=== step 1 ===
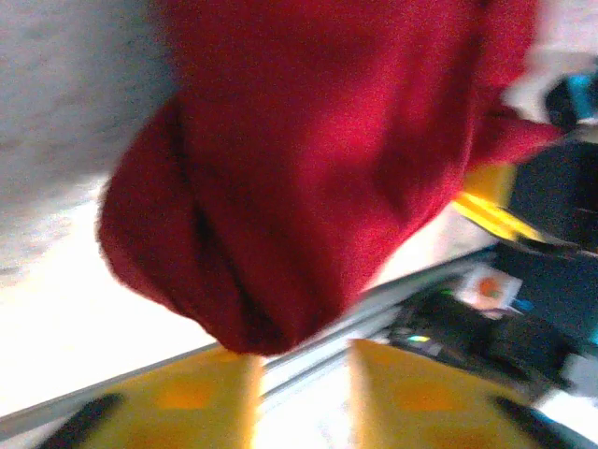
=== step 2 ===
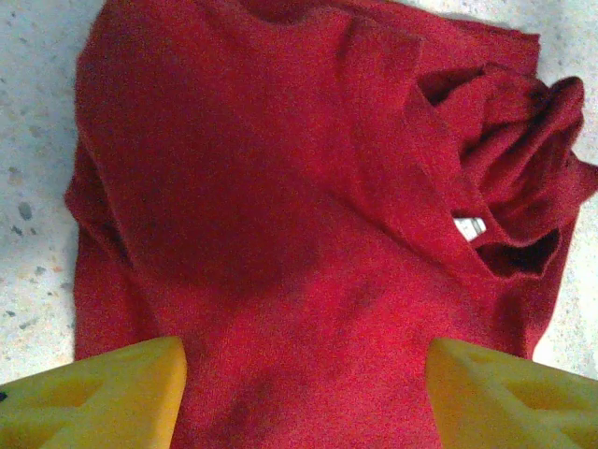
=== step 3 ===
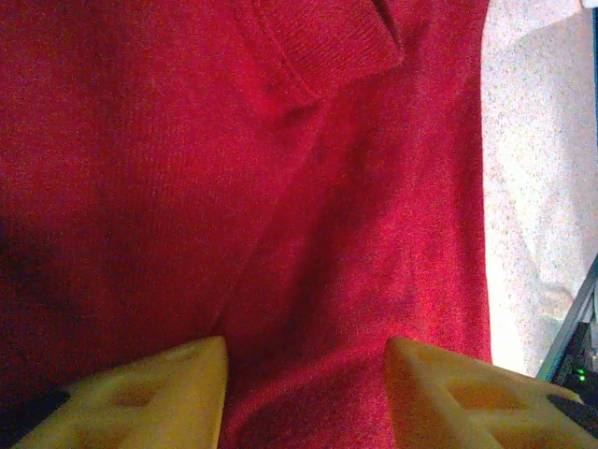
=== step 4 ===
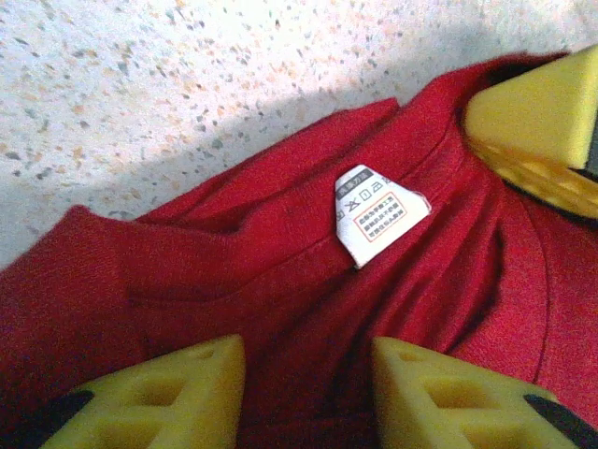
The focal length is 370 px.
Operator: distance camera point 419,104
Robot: 12 cm
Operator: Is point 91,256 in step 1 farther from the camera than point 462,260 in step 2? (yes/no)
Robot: no
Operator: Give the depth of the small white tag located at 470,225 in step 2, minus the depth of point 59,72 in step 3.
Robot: 9 cm
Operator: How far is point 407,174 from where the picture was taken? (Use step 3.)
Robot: 15 cm
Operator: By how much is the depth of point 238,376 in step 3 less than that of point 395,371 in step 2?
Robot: 4 cm
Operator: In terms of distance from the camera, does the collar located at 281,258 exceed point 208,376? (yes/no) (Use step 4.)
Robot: yes
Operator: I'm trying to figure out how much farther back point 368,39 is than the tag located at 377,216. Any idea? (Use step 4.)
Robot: 6 cm
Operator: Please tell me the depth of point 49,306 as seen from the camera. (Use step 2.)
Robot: 12 cm
